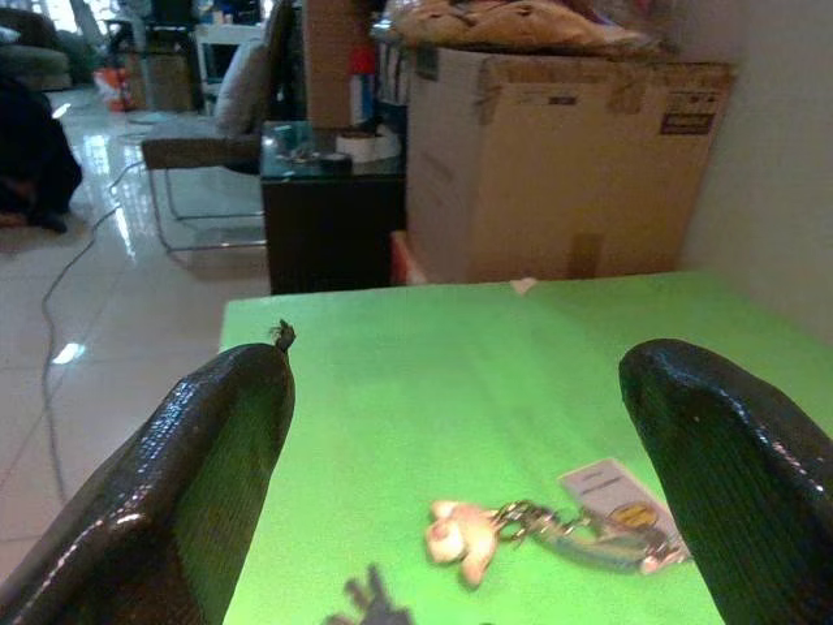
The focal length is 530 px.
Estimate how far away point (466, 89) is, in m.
0.621
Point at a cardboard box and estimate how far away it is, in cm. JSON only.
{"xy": [556, 166], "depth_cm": 62.7}
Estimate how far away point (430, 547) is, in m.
0.298
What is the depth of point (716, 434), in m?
0.073
